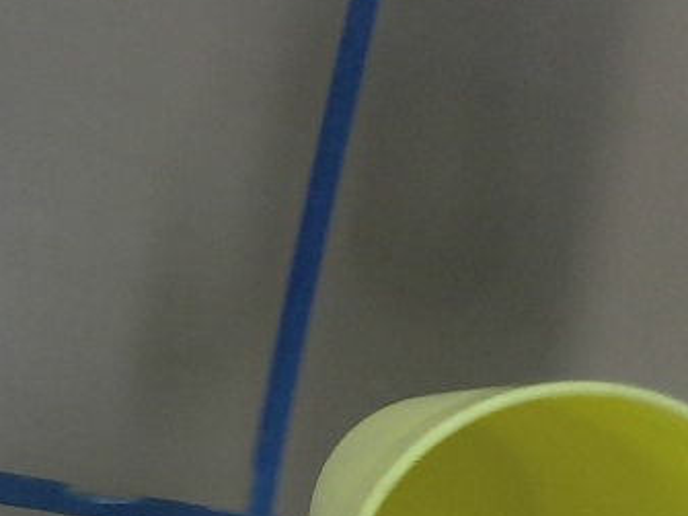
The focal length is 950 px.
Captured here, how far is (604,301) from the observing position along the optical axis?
0.352 metres

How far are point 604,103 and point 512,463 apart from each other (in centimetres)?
17.5

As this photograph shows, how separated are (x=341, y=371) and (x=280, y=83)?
3.83 inches

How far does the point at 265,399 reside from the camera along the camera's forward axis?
0.312m

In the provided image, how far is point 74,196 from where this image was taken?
0.946 feet

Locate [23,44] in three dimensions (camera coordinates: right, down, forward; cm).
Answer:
(-9.6, -6.5, 28.0)

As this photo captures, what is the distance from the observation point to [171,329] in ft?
0.986

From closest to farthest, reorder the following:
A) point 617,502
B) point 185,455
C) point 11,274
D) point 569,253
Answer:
1. point 617,502
2. point 11,274
3. point 185,455
4. point 569,253

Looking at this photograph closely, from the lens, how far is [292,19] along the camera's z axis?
1.009 ft

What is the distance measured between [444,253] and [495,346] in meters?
0.038

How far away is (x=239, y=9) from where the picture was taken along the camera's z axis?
30.2 cm

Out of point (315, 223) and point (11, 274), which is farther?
point (315, 223)

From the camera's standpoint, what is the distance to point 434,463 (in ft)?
0.715

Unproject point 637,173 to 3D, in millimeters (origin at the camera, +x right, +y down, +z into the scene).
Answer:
(104, -30, 353)

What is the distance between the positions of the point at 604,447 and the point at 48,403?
173 mm

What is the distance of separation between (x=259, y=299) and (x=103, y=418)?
63 millimetres

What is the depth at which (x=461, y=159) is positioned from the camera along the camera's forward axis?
33.0 centimetres

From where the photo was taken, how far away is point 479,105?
331mm

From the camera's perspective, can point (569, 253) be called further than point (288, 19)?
Yes

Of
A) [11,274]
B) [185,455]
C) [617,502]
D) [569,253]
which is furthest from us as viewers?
[569,253]

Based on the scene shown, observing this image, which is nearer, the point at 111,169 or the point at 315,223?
the point at 111,169

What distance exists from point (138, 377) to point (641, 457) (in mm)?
165

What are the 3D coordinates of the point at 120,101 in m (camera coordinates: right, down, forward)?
(-0.069, -0.049, 0.291)
